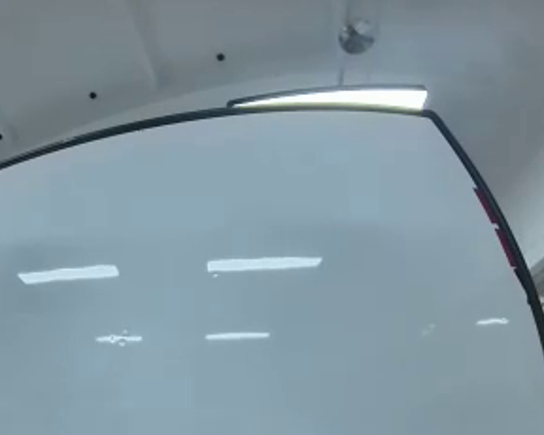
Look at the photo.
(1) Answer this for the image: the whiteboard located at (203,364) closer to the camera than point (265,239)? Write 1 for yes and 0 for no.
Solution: 1
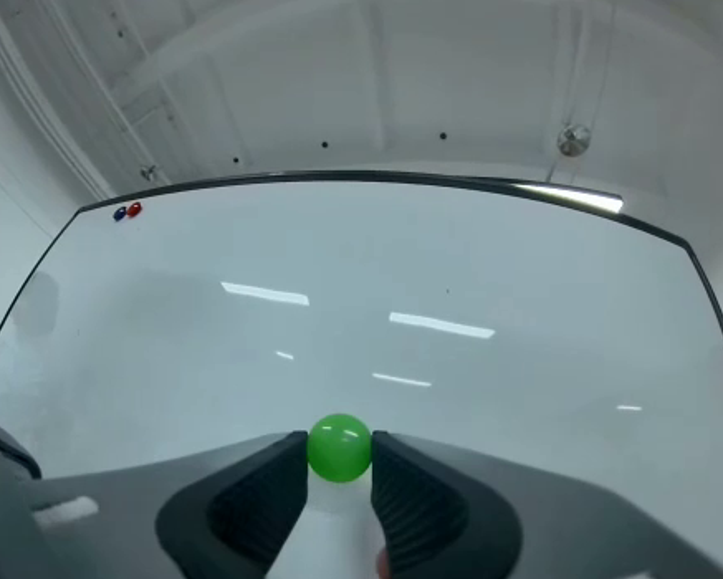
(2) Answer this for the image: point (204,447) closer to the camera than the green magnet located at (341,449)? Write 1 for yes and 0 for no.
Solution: 0
